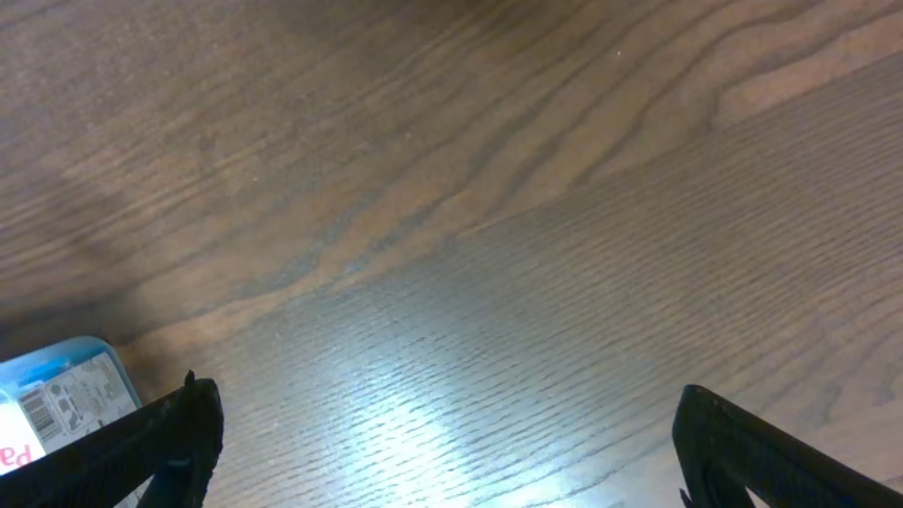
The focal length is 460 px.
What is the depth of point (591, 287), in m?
0.25
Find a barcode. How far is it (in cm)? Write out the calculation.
Pixel: (33, 402)
Endpoints: (28, 394), (52, 436)
Size in the image = √((52 − 28)² + (436 − 394)²) = 48 px
Real size ≈ 2.2 cm
Depth = focal length × real size / size in the image = 460 × 2.2 / 48 = 21.1 cm
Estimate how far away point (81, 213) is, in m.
0.25
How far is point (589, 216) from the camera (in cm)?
24.6
